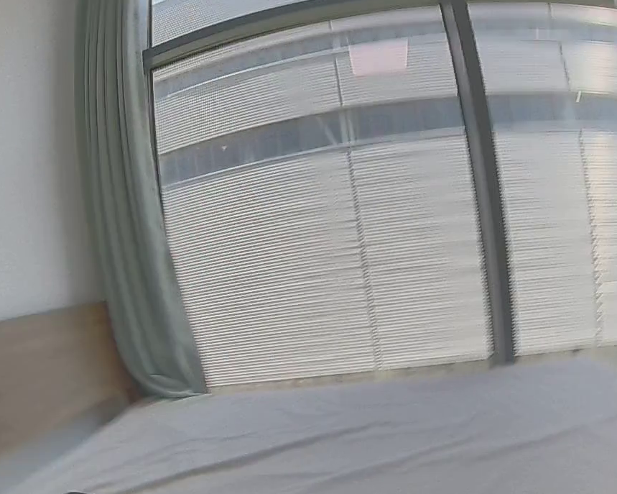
how far away is the surface at (286, 24) from the camera in this shot
Answer in m. -> 1.69
Determine whether the surface at (76, 152) is positioned at a distance of less than 0.7m from the camera. -> no
Checking: how far is the surface at (368, 238) from my camera right now? Answer in m. -> 1.54
